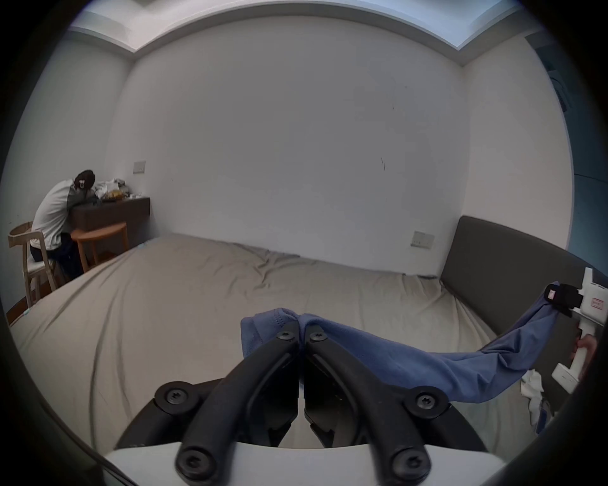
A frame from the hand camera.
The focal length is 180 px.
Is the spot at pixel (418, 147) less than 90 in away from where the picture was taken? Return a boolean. true
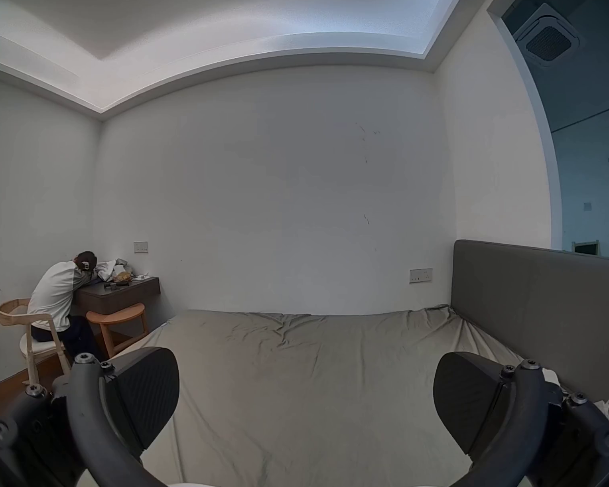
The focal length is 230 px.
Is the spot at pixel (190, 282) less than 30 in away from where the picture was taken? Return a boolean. false
